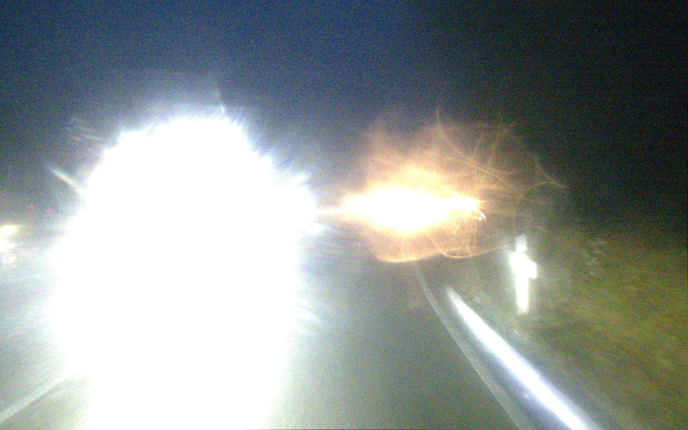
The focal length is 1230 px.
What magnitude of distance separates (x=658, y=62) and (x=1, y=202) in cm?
996

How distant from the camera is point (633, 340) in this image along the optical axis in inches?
440

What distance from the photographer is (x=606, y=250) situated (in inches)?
599

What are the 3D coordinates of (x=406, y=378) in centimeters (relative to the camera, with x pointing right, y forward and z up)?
(57, 1067, -145)

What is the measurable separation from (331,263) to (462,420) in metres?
62.6

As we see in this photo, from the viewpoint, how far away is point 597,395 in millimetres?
8753

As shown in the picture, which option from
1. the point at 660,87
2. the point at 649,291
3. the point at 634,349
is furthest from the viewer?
the point at 660,87

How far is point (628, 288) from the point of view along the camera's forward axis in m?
13.7

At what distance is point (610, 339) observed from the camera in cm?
1207

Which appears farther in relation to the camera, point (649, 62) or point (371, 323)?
point (649, 62)

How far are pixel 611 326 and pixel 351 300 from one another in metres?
6.02

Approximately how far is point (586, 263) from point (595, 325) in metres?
3.22

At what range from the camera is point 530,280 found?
45.6 feet

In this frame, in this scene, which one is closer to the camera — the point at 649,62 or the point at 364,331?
the point at 364,331

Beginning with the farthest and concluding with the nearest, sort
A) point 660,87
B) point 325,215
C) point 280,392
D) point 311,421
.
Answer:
point 325,215 > point 660,87 > point 280,392 > point 311,421

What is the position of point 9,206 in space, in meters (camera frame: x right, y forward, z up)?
(-4.68, 17.30, 0.06)

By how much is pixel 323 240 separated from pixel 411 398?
6166 cm

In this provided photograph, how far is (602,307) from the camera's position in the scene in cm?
1356

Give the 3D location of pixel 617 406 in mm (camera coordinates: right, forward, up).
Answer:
(1891, 8415, -1334)

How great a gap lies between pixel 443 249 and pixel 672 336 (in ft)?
11.7

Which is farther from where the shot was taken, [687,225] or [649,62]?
[649,62]

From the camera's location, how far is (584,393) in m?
8.87

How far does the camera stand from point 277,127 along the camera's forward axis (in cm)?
7091
